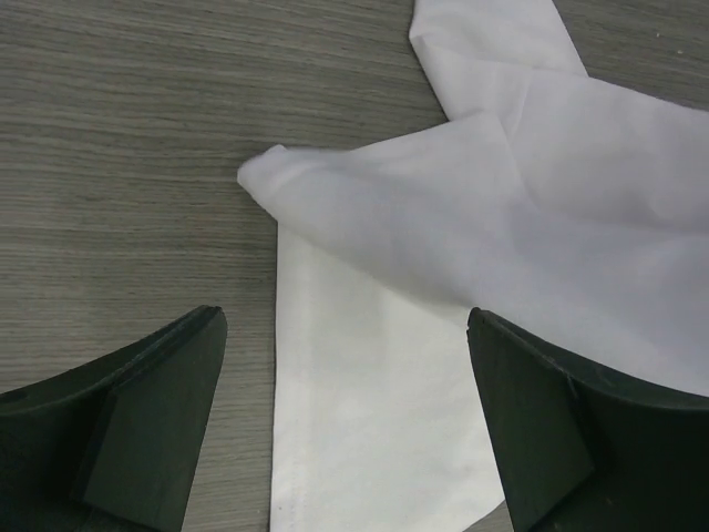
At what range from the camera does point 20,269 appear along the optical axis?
0.631 ft

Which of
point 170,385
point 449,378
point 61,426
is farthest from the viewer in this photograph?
point 449,378

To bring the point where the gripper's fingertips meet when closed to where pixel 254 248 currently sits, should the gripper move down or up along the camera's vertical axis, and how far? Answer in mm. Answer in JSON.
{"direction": "up", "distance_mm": 28}

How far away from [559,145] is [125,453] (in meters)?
0.266

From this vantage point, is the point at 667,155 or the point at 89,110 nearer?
the point at 89,110

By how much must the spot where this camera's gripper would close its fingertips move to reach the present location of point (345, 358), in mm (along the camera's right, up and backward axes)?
(-2, -31, -89)

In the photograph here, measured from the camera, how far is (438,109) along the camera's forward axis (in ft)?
0.786

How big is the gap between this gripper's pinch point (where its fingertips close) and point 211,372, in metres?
0.046

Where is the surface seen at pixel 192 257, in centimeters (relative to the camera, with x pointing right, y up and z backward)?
(-8.0, 0.5, -21.2)

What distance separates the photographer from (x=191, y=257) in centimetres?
21.2

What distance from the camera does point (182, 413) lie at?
112mm

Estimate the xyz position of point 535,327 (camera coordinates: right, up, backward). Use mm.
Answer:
(102, -33, -246)

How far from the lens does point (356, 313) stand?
9.38 inches

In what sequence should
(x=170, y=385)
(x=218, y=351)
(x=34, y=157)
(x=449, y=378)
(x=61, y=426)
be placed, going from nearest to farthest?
(x=61, y=426) < (x=170, y=385) < (x=218, y=351) < (x=34, y=157) < (x=449, y=378)

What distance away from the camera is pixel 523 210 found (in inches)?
10.09

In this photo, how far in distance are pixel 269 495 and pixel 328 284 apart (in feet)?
0.398

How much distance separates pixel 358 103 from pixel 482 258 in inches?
4.19

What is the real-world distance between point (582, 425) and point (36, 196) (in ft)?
0.732

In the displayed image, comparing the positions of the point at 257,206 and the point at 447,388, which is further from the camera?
the point at 447,388

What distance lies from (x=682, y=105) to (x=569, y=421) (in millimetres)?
305

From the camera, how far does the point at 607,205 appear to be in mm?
277

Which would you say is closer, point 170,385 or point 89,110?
point 170,385

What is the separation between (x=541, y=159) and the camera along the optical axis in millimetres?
252

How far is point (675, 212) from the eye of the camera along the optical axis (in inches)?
11.51

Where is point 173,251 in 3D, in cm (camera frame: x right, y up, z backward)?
(-8.8, 0.8, -21.0)

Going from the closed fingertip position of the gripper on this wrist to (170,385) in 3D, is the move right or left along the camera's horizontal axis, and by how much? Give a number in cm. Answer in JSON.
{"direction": "left", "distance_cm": 4.1}

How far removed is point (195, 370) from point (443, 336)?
165 mm
